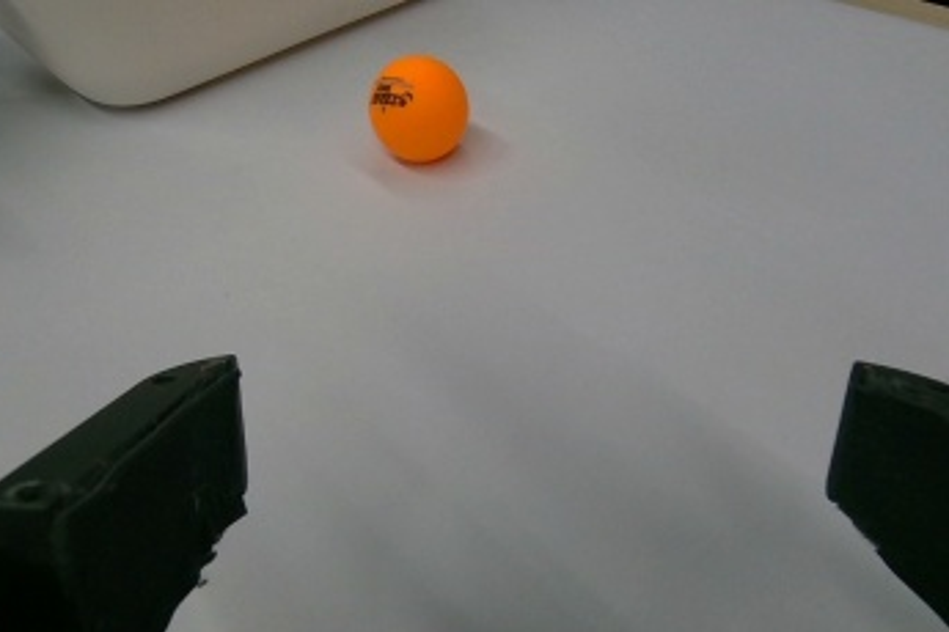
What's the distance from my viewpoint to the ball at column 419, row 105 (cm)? It's 22.3 cm away.
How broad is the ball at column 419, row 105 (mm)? That'd be about 38 mm.
